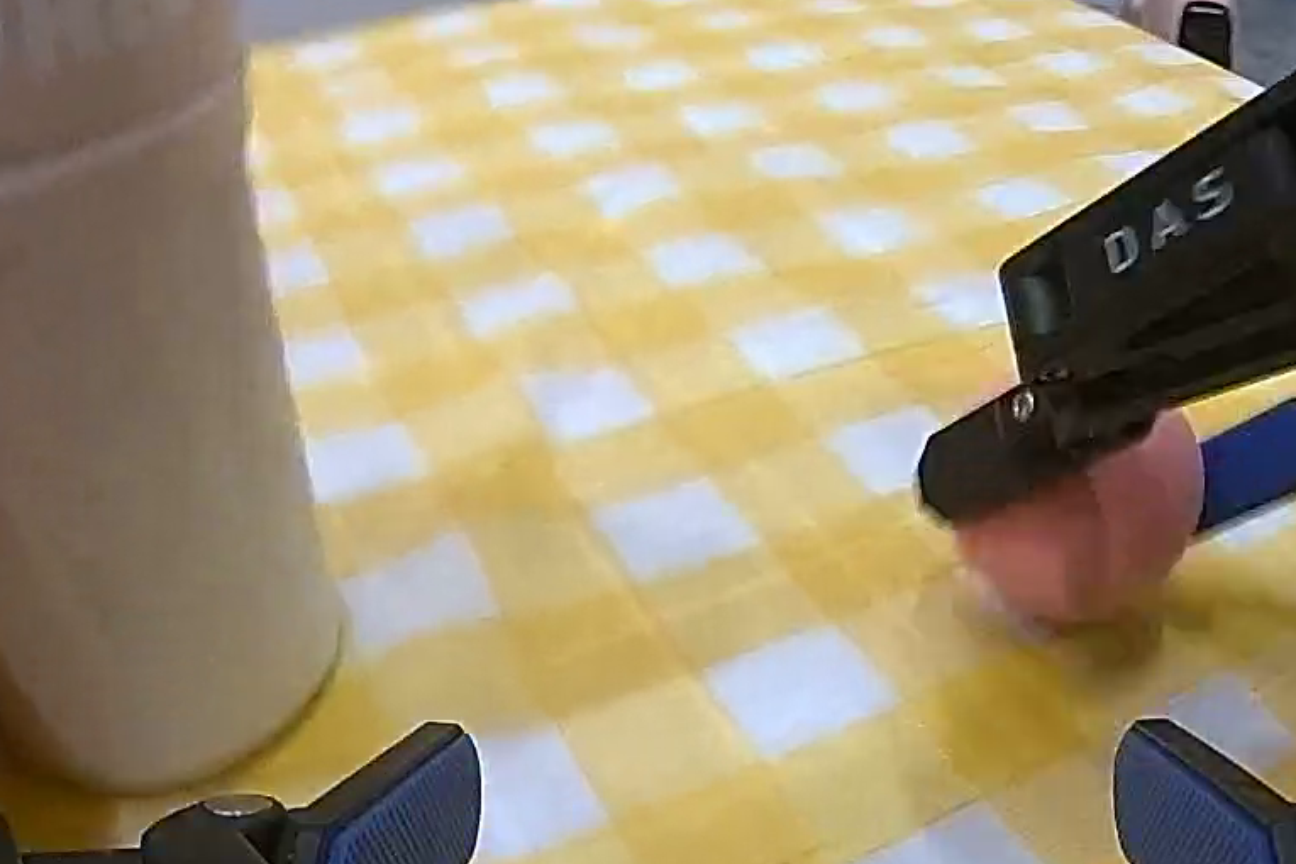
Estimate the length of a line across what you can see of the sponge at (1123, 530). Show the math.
True size: about 4.9 cm
Edges: (995, 600), (1202, 488)
Size in the image = sqrt((1202 - 995)^2 + (600 - 488)^2) = 235 px
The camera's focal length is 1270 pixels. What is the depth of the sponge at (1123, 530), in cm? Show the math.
Distance = focal length * true size / size in the image = 1270 * 4.9 / 235 = 26.5 cm
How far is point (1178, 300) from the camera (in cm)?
17.6
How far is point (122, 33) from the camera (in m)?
0.155
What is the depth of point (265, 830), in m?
0.097
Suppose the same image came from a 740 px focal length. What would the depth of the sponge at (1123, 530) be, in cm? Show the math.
Distance = focal length * true size / size in the image = 740 * 4.9 / 235 = 15.4 cm
